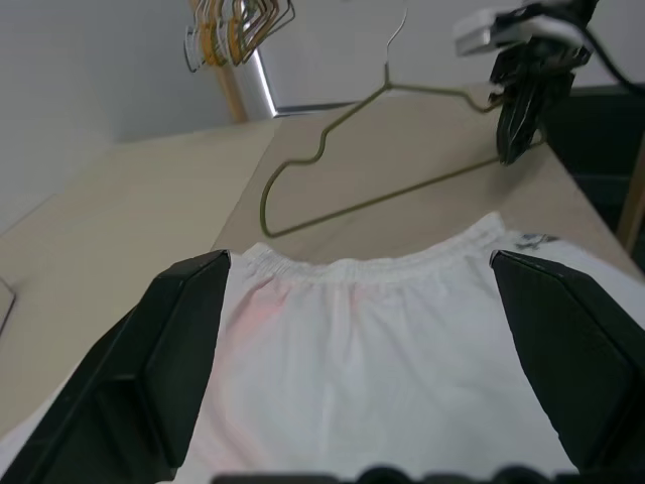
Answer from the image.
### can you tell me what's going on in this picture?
a close-up view from a gripper shows a white garment with a gathered edge on a table, with a green hanger just beyond it, more hangers hanging at the top and another robot gripper at the upper right.

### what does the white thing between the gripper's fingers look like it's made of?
it looks like it's made of soft, thin fabric.

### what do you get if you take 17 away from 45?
45 minus 17 is 28.

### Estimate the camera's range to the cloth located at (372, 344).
It's roughly 278 millimetres from the lens.

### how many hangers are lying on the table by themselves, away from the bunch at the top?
there's just one hanger by itself on the table.

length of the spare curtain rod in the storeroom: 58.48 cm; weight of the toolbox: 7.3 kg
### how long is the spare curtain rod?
the spare curtain rod is 58.48 cm long.

